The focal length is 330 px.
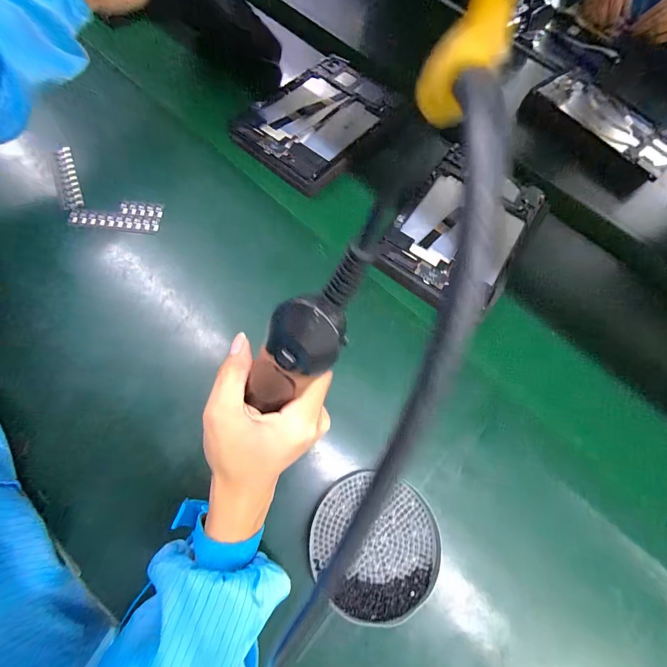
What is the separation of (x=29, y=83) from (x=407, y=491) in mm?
545

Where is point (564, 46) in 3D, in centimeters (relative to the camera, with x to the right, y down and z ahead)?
(45.6, -56.5, 64.5)

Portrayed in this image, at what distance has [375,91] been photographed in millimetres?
490

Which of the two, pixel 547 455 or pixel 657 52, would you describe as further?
pixel 657 52

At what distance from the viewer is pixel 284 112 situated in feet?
1.482

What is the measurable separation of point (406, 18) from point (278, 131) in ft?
1.930

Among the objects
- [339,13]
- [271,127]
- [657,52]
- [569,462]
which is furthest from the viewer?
[339,13]

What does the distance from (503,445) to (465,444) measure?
45mm

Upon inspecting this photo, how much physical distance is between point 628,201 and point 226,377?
2.261ft

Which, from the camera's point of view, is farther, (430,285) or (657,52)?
(657,52)

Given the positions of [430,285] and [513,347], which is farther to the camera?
[513,347]

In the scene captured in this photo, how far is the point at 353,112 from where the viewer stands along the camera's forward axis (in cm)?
47.6

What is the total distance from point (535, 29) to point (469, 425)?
0.764m

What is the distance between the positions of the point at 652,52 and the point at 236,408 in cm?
100.7

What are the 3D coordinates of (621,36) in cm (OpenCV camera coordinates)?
(56.1, -57.8, 63.7)

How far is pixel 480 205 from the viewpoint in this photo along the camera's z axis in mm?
418

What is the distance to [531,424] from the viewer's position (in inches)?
16.23

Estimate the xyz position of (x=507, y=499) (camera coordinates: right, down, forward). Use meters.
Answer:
(0.206, 0.197, 0.388)

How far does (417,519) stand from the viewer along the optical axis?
0.301m

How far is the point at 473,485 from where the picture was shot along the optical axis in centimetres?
40.2

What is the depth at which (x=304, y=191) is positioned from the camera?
43.4 cm

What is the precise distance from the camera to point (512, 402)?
1.395 ft

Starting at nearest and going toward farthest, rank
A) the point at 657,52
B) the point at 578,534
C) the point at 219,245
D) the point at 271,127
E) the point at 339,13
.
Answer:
1. the point at 578,534
2. the point at 271,127
3. the point at 219,245
4. the point at 657,52
5. the point at 339,13
